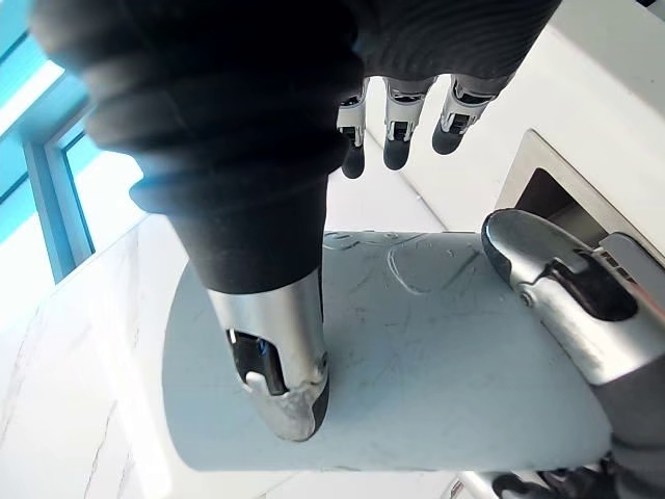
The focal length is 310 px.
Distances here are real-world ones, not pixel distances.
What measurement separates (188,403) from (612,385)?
4.37 inches

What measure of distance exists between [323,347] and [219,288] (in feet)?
0.097

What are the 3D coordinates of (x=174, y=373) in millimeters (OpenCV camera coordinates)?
(-46, 34, 97)

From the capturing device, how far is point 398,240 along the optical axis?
10.0 centimetres

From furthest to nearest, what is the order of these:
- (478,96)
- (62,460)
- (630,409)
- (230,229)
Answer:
(62,460) > (478,96) > (630,409) > (230,229)

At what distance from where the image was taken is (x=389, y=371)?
90 millimetres

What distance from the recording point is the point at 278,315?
62mm

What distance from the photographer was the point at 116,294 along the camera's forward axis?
76.9 centimetres

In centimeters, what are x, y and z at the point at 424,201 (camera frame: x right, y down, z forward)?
(17.3, -10.7, 54.7)

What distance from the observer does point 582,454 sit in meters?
0.088

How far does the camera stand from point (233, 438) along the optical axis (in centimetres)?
9.2

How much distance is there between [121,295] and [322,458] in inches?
32.85

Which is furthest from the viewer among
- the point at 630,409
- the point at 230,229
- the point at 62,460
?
the point at 62,460

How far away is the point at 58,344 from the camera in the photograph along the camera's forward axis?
781mm

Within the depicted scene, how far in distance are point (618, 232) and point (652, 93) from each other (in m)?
0.080

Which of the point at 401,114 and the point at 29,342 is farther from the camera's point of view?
the point at 29,342

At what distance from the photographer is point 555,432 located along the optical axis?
0.286 feet

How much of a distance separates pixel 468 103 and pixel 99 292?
3.012ft

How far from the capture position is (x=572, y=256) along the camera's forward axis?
77mm

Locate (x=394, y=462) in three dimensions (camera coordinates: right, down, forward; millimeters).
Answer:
(20, 58, 92)

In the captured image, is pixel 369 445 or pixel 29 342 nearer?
pixel 369 445

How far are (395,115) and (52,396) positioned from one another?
97.9cm

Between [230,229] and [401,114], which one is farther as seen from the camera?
[401,114]
